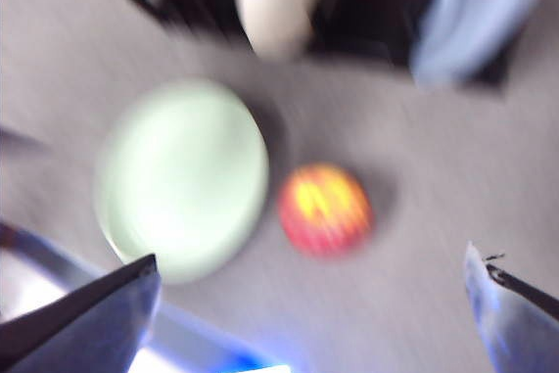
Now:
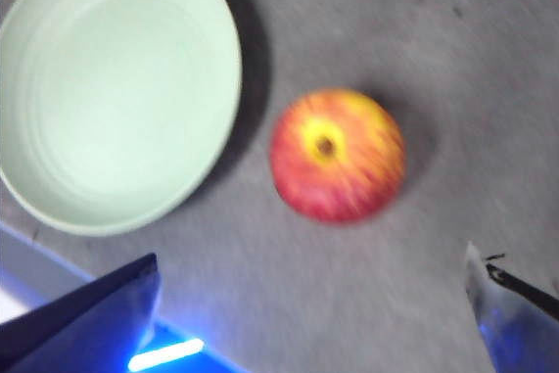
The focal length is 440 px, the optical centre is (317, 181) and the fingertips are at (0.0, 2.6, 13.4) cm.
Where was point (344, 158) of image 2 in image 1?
[333, 211]
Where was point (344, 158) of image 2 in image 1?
[333, 211]
